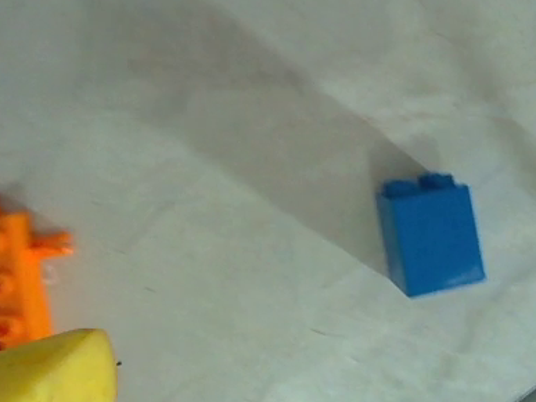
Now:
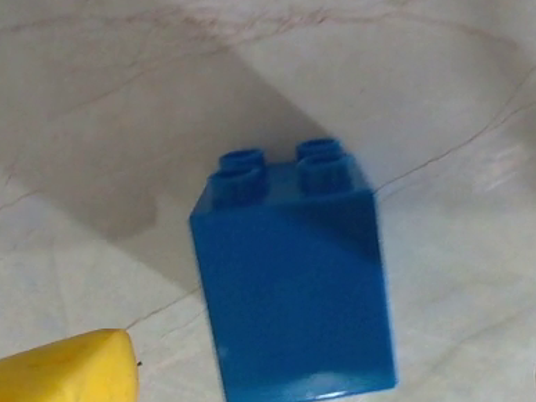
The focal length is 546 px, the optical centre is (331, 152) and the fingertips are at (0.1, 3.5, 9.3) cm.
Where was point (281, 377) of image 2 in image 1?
[433, 278]
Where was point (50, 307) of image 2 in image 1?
[288, 272]
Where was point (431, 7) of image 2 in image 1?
[473, 108]
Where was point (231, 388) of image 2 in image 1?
[411, 283]
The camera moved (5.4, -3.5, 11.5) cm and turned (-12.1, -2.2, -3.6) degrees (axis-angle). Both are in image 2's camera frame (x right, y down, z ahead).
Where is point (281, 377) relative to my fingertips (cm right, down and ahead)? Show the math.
Match in image 1: (433, 278)
Lens distortion: small
With the camera's turn undone = (433, 278) rotated by (12.1, 2.2, 3.6) degrees = (447, 168)
Disparity in y = 168 - 377 = -209 px
Pixels from centre = 168 - 152 = 16 px
Depth = (focal length · move down - pixels from centre · move ahead) / disparity = (546 · (-3.5) - 16 · 11.5) / (-209) = (-1911 - 184) / (-209) = -2095 / (-209) = 10.0 cm
Right of the camera = (x - centre x) · depth / focal length = (281 - 331) · 10.0 / 546 = -0.9 cm
Down from the camera = (y - centre y) · depth / focal length = (377 - 152) · 10.0 / 546 = 4.1 cm
Offset = (right, down, depth) - fingertips = (-0.9, 4.1, 10.0) - (0.1, 3.5, 9.3) = (-1.0, 0.6, 0.7) cm
If I closed now, would that point be between the fingertips? yes
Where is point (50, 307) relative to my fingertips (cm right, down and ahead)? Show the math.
Match in image 1: (288, 272)
Lens distortion: small
With the camera's turn undone = (288, 272) rotated by (12.1, 2.2, 3.6) degrees = (306, 153)
Disparity in x = 306 - 50 = 256 px
Pixels from centre = 306 - 331 = -25 px
Depth = (focal length · move right - pixels from centre · move ahead) / disparity = (546 · 5.4 - (-25) · 11.5) / 256 = (2948.4 - (-287.5)) / 256 = 3235.9 / 256 = 12.6 cm
Right of the camera = (x - centre x) · depth / focal length = (50 - 331) · 12.6 / 546 = -6.5 cm
Down from the camera = (y - centre y) · depth / focal length = (307 - 152) · 12.6 / 546 = 3.6 cm
Offset = (right, down, depth) - fingertips = (-6.5, 3.6, 12.6) - (0.1, 3.5, 9.3) = (-6.6, 0.1, 3.3) cm
If I closed now, would that point be between the fingertips? no
